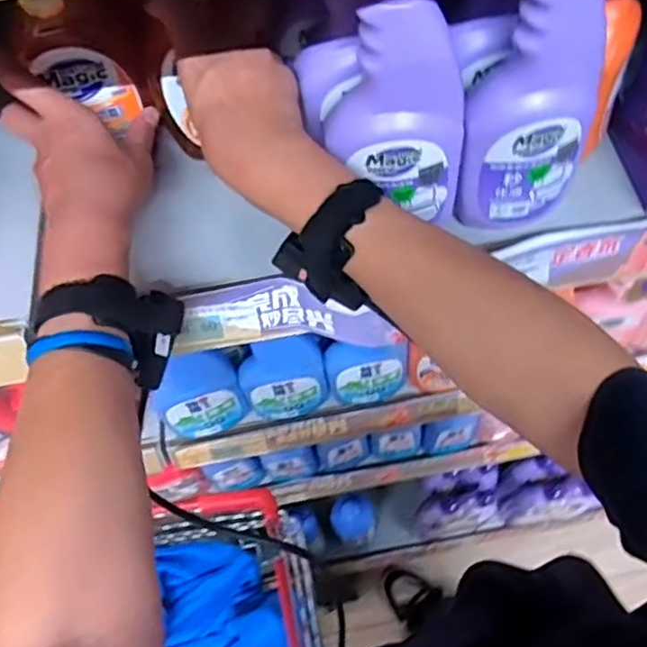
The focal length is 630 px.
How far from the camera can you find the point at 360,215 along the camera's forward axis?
1.240ft

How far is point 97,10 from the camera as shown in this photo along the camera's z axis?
0.48 metres

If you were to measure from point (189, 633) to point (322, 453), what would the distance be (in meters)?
0.30

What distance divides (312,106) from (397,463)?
72.3 cm

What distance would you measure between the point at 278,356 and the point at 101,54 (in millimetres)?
323

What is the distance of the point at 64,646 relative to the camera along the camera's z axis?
30.1 cm

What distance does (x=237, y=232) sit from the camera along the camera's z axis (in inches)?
20.64

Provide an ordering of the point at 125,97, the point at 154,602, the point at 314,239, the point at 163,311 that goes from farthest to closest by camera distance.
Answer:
the point at 125,97, the point at 163,311, the point at 314,239, the point at 154,602

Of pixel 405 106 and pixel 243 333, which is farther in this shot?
pixel 243 333

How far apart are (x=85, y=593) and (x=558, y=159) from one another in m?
0.40

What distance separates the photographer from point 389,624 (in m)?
1.30

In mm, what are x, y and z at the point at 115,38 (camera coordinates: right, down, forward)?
(-158, -220, 492)

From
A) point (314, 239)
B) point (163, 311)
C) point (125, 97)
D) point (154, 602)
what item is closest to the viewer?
point (154, 602)

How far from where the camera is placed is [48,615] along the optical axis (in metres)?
0.30

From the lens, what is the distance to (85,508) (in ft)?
1.09

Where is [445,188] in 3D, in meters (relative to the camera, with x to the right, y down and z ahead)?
(0.091, -0.100, 0.457)

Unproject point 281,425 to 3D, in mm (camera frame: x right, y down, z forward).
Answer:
(-49, 123, 787)

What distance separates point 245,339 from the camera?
1.726 ft

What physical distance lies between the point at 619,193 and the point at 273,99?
0.32 metres

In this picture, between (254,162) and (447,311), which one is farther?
(254,162)

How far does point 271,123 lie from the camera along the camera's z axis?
1.302 ft

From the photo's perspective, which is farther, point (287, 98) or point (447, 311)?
point (287, 98)

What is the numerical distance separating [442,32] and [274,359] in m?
0.39
